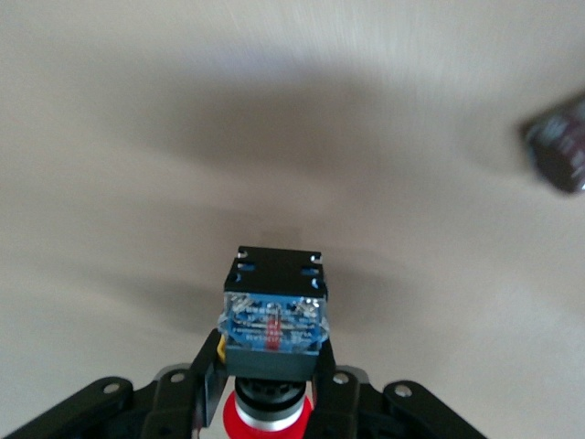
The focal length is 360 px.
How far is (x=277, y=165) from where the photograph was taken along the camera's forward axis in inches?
5.99

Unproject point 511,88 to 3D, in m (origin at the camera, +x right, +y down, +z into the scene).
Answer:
(0.083, -0.051, 0.134)

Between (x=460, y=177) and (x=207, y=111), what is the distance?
4.30 inches

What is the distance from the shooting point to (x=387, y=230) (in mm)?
160

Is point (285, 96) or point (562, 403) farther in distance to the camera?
point (562, 403)

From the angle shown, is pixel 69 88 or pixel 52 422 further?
pixel 69 88

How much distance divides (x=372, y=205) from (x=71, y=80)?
136mm

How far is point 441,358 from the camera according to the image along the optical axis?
0.610ft

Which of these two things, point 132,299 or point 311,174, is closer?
point 311,174

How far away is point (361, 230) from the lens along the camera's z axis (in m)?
0.16

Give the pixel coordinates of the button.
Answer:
(273, 320)

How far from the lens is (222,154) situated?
0.15 m

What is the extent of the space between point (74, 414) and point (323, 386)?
7.3 cm

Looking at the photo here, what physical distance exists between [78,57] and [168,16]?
0.136ft

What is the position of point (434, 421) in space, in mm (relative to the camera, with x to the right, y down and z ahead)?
(38, 55, 96)

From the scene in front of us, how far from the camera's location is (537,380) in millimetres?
187

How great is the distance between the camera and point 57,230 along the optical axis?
0.17m

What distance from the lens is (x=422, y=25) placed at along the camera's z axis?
0.13 meters
